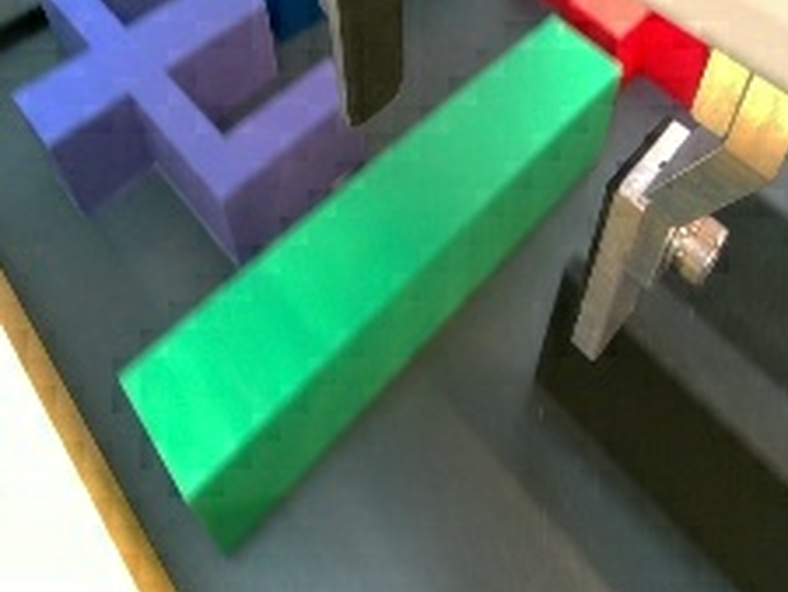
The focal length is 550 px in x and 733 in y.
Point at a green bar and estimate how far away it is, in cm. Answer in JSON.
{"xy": [239, 401], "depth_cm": 15.1}
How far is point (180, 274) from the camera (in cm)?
21.3
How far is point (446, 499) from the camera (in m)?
0.179
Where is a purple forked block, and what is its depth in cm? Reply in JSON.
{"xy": [162, 61], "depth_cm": 22.3}
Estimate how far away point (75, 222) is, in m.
0.223
